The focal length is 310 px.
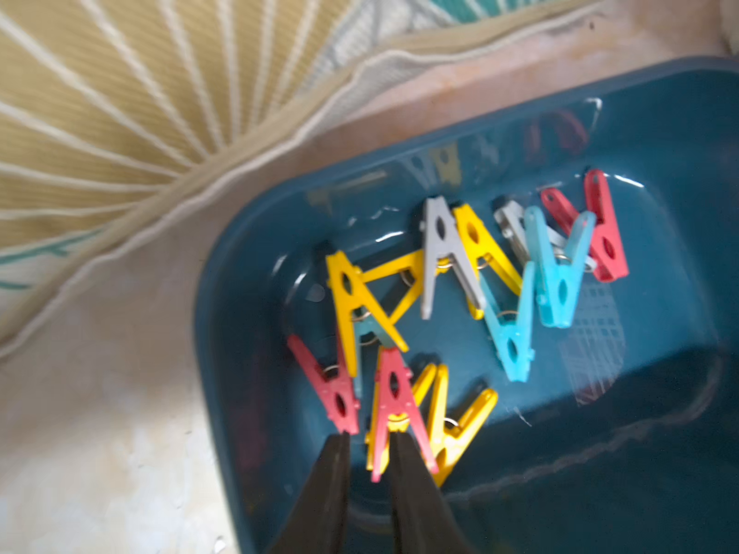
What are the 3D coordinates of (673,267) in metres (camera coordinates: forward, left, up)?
(0.173, -0.167, 0.005)

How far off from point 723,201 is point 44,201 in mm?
260

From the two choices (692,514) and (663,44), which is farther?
(663,44)

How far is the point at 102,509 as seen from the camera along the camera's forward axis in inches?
6.49

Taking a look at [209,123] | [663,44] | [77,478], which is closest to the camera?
[209,123]

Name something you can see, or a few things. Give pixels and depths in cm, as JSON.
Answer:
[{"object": "storage box", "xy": [637, 430], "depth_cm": 16.5}, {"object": "red clothespin", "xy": [393, 407], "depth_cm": 14.4}]

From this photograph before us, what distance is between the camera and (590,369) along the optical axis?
0.168 meters

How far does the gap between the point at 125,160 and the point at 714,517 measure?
234 millimetres

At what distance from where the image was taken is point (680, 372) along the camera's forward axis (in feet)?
0.552

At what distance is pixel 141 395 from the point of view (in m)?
0.170

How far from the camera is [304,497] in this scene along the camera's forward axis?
6.7cm

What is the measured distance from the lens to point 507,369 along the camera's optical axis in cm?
16.0

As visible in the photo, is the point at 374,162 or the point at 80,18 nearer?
the point at 80,18

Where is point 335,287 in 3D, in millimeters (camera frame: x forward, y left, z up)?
(149, 16, -5)

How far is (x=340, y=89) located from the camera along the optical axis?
99 mm

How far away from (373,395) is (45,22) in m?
0.160

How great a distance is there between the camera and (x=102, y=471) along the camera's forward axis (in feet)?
0.547

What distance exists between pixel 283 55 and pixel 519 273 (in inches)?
5.78
